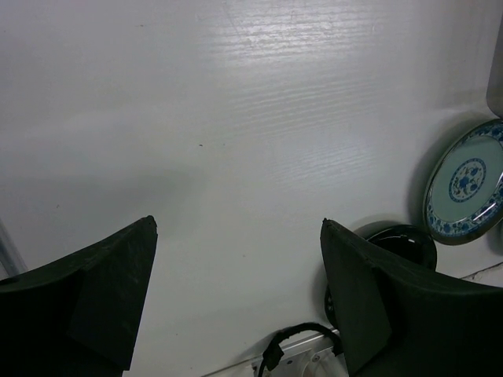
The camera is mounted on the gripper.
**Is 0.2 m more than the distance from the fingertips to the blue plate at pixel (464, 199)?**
No

